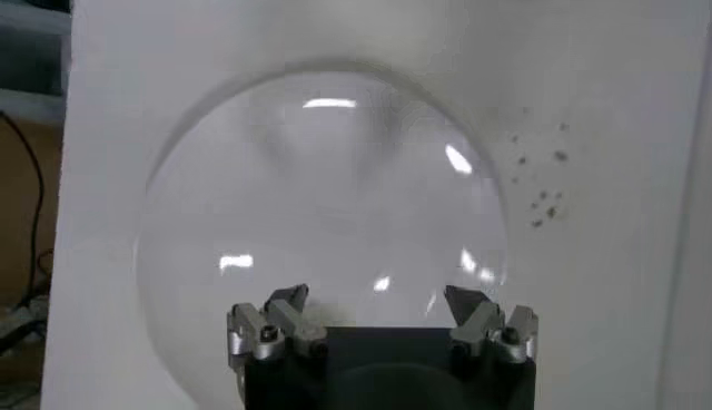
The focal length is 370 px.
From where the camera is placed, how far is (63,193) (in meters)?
0.301

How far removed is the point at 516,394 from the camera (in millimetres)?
131

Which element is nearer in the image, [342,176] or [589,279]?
[342,176]

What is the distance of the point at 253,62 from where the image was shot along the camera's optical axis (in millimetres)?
315

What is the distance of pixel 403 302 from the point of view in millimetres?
345

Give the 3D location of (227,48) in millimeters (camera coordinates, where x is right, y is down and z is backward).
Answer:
(-114, -135, -311)

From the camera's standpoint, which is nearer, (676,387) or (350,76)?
(350,76)

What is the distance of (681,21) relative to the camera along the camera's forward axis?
0.367m

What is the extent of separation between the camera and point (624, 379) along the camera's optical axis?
38.6cm

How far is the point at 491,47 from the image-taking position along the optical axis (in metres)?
0.342

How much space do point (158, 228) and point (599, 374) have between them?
456 millimetres

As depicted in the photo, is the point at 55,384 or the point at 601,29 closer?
the point at 55,384

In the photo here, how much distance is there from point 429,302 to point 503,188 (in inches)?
5.16

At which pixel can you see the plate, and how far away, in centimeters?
(324, 189), 32.8 centimeters

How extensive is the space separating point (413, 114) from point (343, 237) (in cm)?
12.6

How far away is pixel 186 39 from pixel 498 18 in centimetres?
28.3

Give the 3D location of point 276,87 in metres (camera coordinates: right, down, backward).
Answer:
(-0.068, -0.097, -0.297)

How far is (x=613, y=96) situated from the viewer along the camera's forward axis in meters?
0.363
